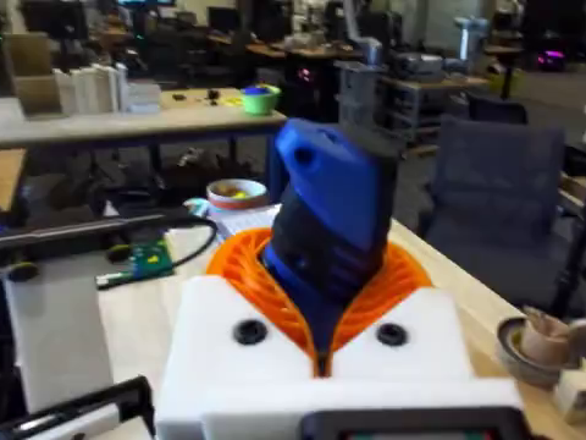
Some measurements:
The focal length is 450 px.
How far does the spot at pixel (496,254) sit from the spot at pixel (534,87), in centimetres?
412.0 centimetres
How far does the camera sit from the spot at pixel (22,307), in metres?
0.319 metres
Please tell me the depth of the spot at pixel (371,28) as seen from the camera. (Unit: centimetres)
432.4 centimetres
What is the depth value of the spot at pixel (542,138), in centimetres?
157.0 centimetres
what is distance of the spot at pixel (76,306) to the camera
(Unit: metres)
0.337 metres
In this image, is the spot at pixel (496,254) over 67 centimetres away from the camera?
Yes
